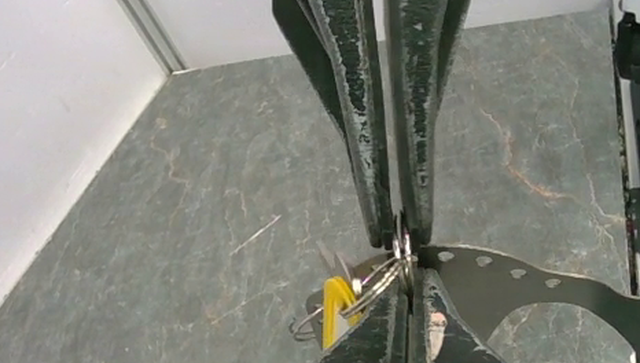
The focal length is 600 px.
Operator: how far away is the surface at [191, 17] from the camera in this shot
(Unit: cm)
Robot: about 101.7 cm
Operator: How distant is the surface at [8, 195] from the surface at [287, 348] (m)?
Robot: about 0.468 m
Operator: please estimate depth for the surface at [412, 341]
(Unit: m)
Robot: about 0.098 m
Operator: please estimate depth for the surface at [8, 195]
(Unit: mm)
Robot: about 818 mm
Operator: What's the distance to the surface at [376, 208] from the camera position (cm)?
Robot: about 12.0 cm
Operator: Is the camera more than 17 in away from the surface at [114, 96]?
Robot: yep
